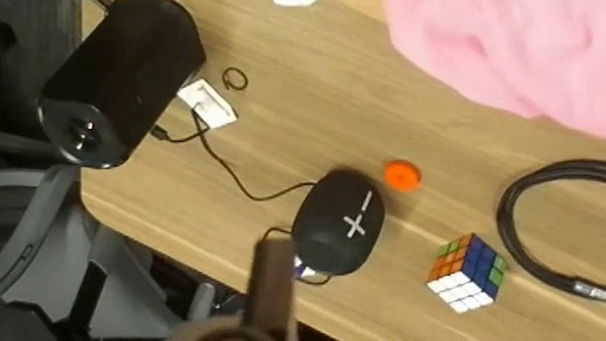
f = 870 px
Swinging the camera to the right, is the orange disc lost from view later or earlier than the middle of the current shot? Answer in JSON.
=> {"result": "later"}
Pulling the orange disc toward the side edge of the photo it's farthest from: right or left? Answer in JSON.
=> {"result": "left"}
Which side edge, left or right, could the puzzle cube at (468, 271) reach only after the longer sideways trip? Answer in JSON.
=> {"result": "left"}
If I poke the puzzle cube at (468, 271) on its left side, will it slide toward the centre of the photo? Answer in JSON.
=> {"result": "no"}
